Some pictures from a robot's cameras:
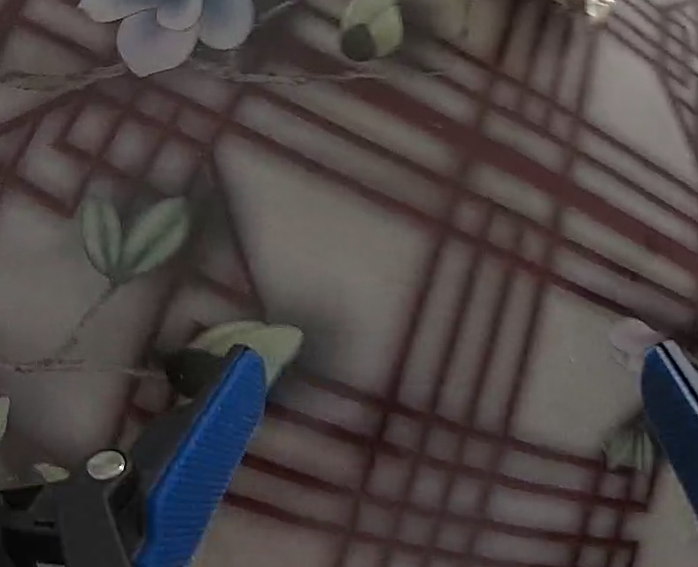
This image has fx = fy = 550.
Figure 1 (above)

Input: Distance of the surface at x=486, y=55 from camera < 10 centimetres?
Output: no
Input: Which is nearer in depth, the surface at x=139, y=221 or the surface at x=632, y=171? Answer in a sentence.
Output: The surface at x=139, y=221 is the nearer one.
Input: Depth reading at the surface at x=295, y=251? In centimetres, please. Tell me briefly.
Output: 17.8 centimetres or so.
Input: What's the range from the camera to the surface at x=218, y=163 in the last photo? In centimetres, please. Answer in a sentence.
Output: I'd say 17.6 centimetres.
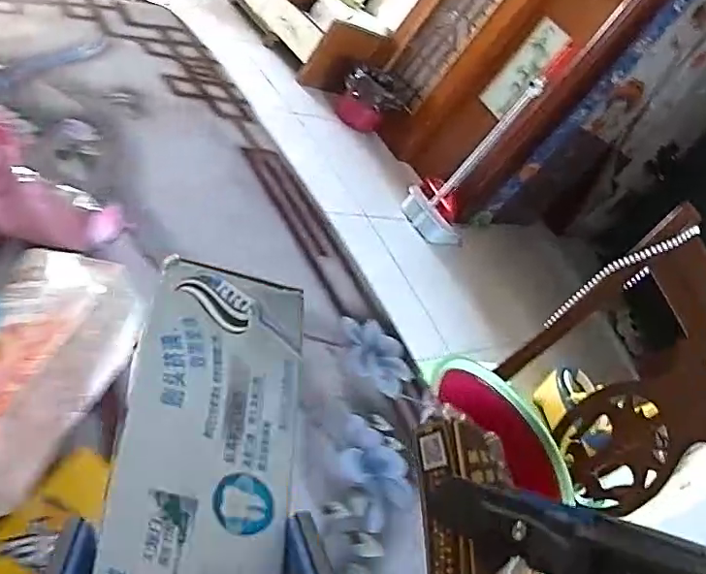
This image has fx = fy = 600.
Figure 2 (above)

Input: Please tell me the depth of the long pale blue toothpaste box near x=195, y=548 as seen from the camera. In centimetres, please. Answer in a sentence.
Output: It's 9.7 centimetres away.
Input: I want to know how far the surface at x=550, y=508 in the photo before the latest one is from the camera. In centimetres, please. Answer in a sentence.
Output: It's about 18.4 centimetres away.
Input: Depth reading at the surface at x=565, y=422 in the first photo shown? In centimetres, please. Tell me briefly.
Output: Somewhere near 19.1 centimetres.
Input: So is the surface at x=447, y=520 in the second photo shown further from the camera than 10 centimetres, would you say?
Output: yes
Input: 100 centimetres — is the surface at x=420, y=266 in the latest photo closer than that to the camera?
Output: no
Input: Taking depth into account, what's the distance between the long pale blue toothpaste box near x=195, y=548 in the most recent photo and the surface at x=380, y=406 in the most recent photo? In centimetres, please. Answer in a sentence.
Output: I'd say 30.6 centimetres.
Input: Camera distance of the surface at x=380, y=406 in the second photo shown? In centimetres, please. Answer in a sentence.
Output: I'd estimate 39.8 centimetres.
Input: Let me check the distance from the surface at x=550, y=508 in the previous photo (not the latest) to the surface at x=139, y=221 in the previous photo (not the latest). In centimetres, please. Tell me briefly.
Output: Close to 17.5 centimetres.
